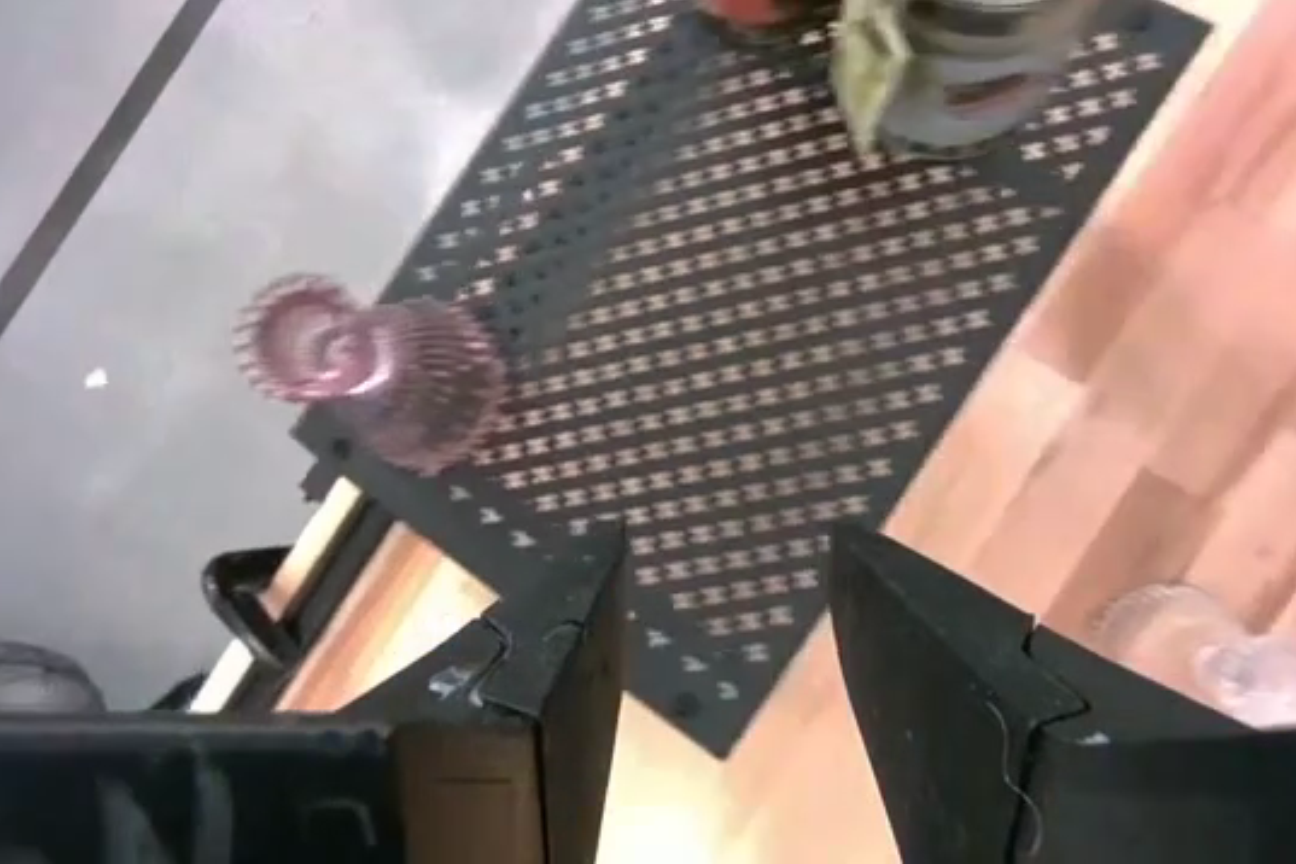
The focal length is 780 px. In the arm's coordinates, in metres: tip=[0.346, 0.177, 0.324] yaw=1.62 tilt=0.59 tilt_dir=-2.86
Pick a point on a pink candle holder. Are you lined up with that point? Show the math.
Pink candle holder: at (370, 375)
Spot straight below the gripper: (769, 599)
Offset right in the image ≈ -0.120 m
Offset up in the image ≈ 0.068 m
Image right, in the arm's axes = (cos(yaw), sin(yaw)) = (cos(1.62), sin(1.62)) = (-0.049, 0.999)
Image up, in the arm's axes = (-sin(yaw), cos(yaw)) = (-0.999, -0.049)
Move = offset right × image right + offset up × image up = -0.120 × (-0.049, 0.999) + 0.068 × (-0.999, -0.049) = (-0.062, -0.123) m
Target = tip + move = (0.346, 0.177) + (-0.062, -0.123) = (0.284, 0.054) m
Length of the move = √((-0.062)² + (-0.123)²) = 0.138 m
Lined up (within 0.02 m)? 0.138 ≥ 0.02, so no
